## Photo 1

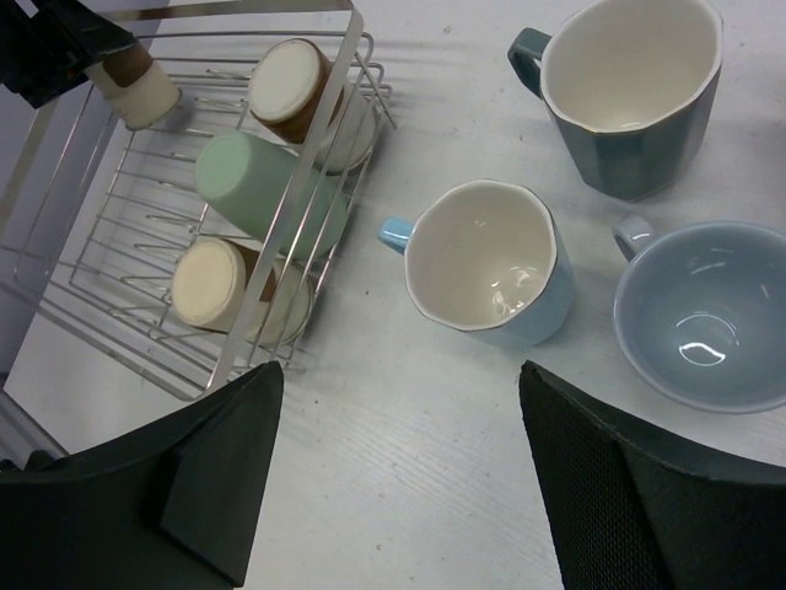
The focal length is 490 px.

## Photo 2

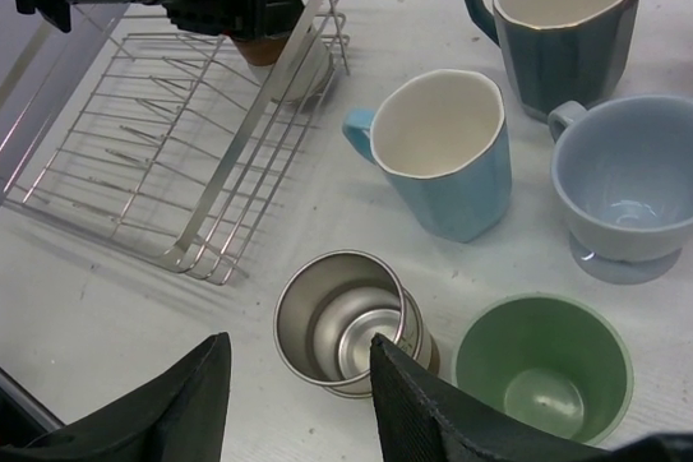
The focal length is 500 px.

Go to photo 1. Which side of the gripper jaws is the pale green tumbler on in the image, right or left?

Left

